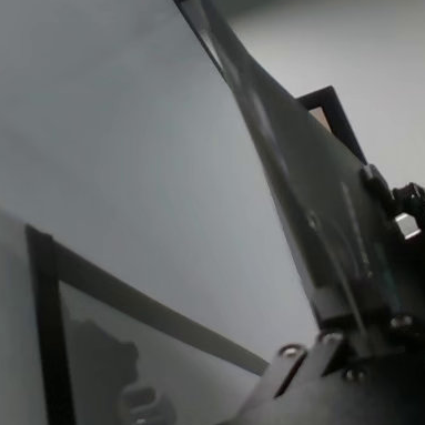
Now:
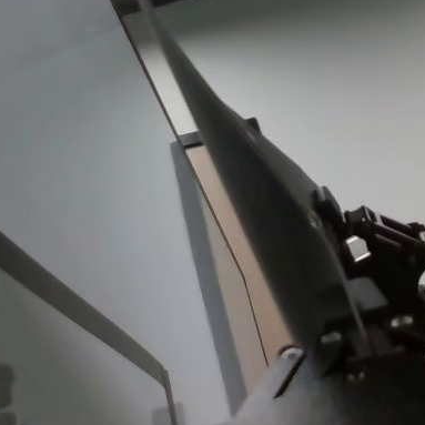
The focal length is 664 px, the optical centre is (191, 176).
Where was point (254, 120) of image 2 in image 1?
[330, 89]
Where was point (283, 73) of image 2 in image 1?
[356, 37]
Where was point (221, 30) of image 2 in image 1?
[287, 0]
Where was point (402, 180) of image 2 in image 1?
out of view
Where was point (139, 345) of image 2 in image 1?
[248, 351]
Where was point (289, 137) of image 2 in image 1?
[368, 101]
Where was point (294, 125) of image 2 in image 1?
[373, 89]
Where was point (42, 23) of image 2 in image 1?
[129, 69]
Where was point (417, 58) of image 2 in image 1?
out of view
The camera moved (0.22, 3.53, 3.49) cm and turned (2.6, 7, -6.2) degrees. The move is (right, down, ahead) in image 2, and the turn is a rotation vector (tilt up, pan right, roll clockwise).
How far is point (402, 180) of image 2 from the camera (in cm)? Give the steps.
In image 1: out of view, so can't triangulate
Estimated depth ≈ 201.9 cm
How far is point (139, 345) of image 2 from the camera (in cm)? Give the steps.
In image 1: (248, 351)
Lens distortion: small
With the camera's turn undone = (248, 351) rotated by (-2.6, -7, 6.2) degrees = (146, 384)
Parallax in y = 384 - 345 = 39 px
Pixels from centre = 384 - 176 = 208 px
Depth = (focal length · move down - pixels from centre · move ahead) / parallax = (664 · 3.53 - 208 · 3.49) / 39 = (2343.92 - 725.92) / 39 = 1618 / 39 = 41.5 cm
